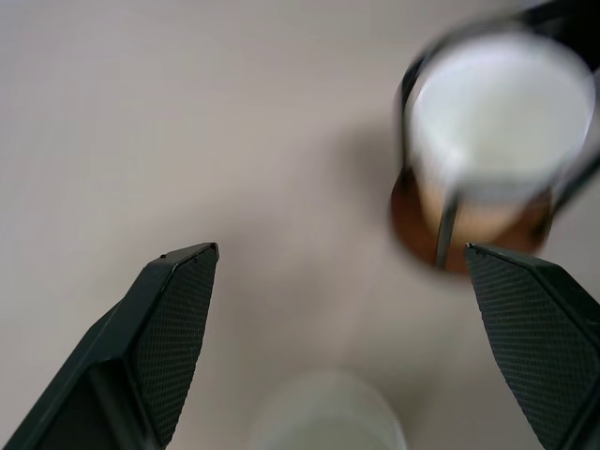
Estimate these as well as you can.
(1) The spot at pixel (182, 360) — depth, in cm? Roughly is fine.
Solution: The camera is 8 cm from the spot at pixel (182, 360).
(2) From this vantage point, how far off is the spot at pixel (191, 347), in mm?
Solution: Roughly 83 mm.
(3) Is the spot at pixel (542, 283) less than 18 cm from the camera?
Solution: Yep
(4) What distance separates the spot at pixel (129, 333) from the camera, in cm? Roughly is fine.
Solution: I'd say 6 cm.
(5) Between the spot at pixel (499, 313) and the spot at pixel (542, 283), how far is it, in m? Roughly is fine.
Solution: The distance is about 0.02 m.
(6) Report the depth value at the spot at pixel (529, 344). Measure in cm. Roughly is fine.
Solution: 8 cm.
